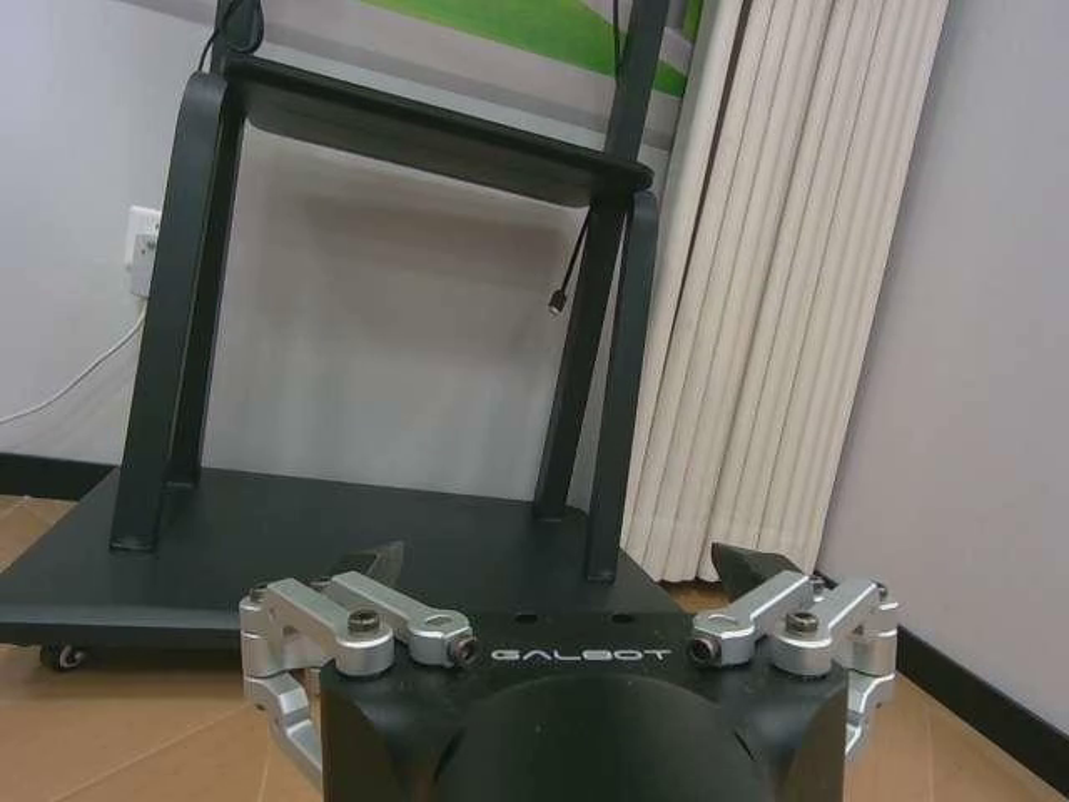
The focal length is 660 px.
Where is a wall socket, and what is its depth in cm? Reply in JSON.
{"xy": [142, 224], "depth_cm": 89.8}
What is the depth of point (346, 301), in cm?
98.7
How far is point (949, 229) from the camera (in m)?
0.956
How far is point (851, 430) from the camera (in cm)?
109.3
